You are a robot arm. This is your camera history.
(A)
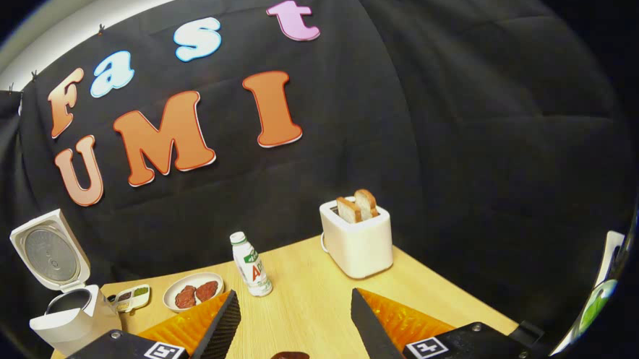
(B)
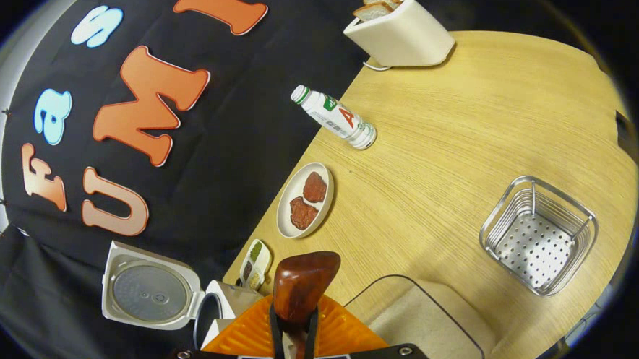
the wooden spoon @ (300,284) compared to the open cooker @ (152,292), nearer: The wooden spoon
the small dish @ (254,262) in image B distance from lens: 617 millimeters
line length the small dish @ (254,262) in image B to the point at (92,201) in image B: 693 millimeters
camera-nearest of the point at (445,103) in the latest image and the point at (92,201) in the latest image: The point at (445,103) in the latest image
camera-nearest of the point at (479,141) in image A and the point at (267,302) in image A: The point at (267,302) in image A
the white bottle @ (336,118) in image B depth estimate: 407 millimeters
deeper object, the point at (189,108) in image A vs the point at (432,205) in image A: The point at (432,205) in image A
